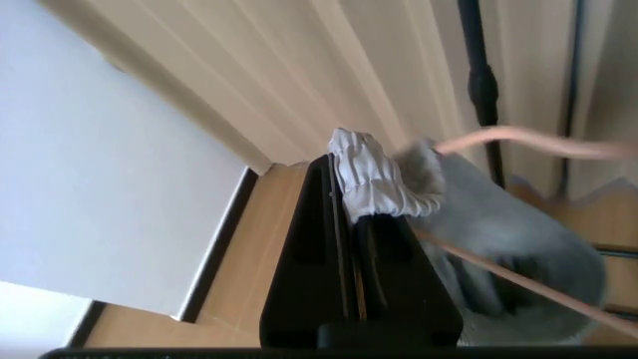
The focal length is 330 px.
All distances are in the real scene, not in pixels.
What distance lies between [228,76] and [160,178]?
60.8cm

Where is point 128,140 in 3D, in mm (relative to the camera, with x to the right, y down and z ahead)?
(-749, -154, 1292)

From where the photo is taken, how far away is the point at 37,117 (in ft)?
3.515

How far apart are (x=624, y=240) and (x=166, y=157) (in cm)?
162.1

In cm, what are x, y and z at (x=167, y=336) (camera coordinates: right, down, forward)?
(-78.5, 84.0, 171.1)

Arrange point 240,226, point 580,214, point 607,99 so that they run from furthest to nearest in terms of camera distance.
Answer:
point 240,226 → point 580,214 → point 607,99

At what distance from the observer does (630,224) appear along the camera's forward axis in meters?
0.892

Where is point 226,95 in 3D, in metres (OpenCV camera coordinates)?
(-0.341, -0.321, 1.249)

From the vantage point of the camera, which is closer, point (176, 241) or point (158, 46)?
point (158, 46)

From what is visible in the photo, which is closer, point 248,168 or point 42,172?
point 42,172

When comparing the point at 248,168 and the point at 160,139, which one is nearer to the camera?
the point at 160,139

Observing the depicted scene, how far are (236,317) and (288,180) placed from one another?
0.713 meters

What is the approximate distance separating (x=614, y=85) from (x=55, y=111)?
61.28 inches

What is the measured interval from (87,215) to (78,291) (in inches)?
11.74

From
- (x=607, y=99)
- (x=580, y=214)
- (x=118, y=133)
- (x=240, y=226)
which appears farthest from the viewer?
(x=240, y=226)

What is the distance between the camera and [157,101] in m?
1.348

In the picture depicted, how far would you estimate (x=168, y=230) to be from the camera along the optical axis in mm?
1487

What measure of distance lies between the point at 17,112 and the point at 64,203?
334 millimetres

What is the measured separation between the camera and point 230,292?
63.49 inches

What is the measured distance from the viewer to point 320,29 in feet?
2.592

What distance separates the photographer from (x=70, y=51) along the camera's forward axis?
110.4 centimetres

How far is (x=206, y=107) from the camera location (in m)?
1.461

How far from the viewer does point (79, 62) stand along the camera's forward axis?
3.699 ft
